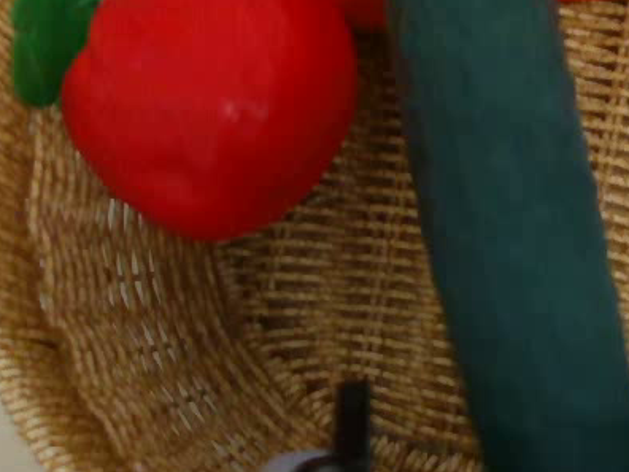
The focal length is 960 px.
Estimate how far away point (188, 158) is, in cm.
23.4
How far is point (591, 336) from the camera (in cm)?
18.4
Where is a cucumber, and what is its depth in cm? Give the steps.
Pixel: (513, 248)
Edge pixels: (433, 271), (603, 230)
Apparent span = √((603 − 433)² + (271 − 230)²) = 175 px
Physical span ≈ 3.4 cm
Distance = focal length × physical span ÷ apparent span = 960 × 3.4 ÷ 175 = 18.7 cm
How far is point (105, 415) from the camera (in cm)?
25.8
